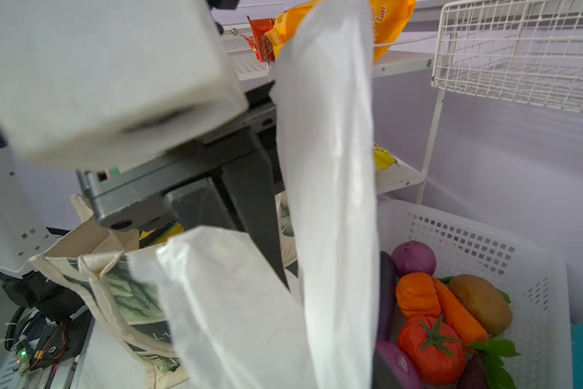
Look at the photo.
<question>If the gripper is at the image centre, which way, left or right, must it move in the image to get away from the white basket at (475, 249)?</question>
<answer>left</answer>
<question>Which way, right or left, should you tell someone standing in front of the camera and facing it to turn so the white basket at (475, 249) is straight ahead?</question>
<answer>left</answer>
